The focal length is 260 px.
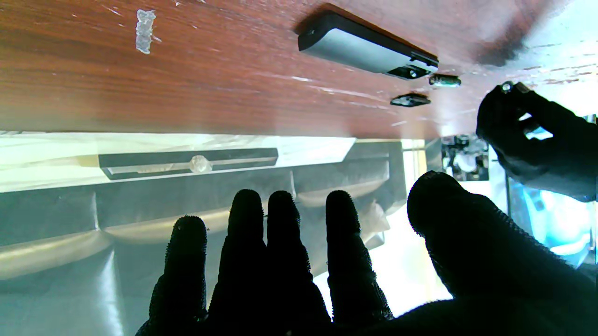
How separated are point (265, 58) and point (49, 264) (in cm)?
48.4

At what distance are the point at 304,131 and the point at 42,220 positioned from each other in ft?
1.690

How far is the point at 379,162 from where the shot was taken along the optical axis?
0.933 metres

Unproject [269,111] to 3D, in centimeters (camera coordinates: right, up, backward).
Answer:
(-4.0, 9.1, -40.0)

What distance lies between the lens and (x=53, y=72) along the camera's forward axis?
0.212 m

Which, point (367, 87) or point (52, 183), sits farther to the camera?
point (52, 183)

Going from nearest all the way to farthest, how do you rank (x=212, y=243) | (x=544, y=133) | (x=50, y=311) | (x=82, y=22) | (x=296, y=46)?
(x=82, y=22), (x=296, y=46), (x=544, y=133), (x=50, y=311), (x=212, y=243)

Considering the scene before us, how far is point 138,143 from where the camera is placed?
0.487 metres

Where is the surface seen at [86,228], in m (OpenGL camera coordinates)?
(-0.361, -0.102, -0.436)

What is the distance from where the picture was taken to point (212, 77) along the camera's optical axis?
24.9 cm

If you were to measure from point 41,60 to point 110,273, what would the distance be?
398 millimetres

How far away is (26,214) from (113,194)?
11.7cm

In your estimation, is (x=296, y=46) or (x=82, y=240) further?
(x=82, y=240)

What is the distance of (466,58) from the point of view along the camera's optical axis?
25.1cm

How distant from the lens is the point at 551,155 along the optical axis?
0.772 ft

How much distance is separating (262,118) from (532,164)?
0.356m

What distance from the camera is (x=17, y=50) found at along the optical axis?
0.565ft

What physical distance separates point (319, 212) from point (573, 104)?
0.613m

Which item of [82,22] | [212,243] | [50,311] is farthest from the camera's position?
[212,243]

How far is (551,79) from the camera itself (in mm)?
339

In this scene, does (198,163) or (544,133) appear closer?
(544,133)

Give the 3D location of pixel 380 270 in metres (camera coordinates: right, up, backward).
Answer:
(0.302, -0.361, -0.907)

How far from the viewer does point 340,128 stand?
0.614m
